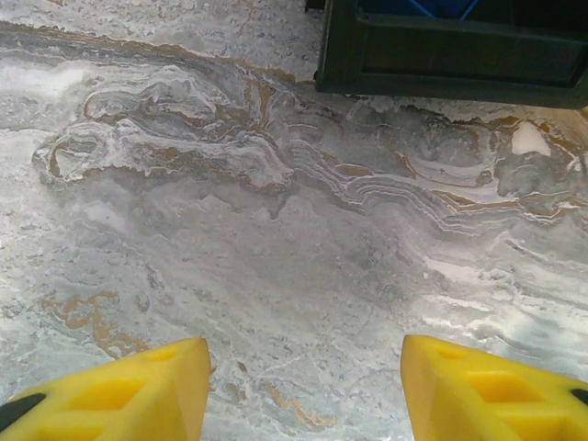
Input: How far sideways, vertically and forward or back is the black bin at (517,50) from the tool tip, in cm? A rough figure will do. Reply in plain English.
Output: To get to the black bin at (517,50): 8 centimetres to the right, 7 centimetres up and 8 centimetres forward.
